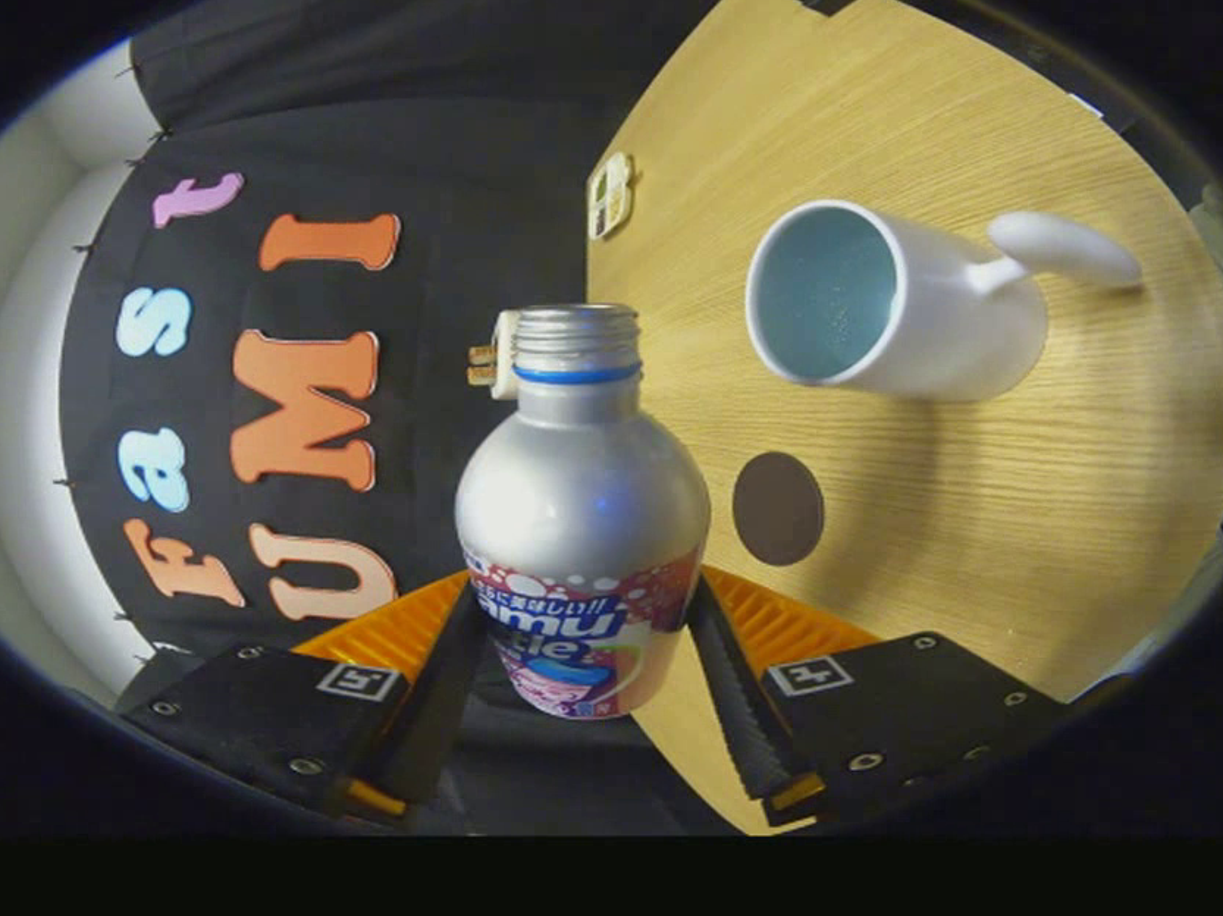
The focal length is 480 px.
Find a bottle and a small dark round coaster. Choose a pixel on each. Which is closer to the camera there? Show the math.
Bottle: at (579, 520), depth ≈ 9.5 cm
Small dark round coaster: at (777, 508), depth ≈ 23.2 cm
Comparison: 9.5 < 23.2
Answer: bottle
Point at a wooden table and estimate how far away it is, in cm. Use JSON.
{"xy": [938, 476], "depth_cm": 13.6}
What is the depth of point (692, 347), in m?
0.33
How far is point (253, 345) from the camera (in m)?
0.65
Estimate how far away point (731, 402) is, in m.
0.28
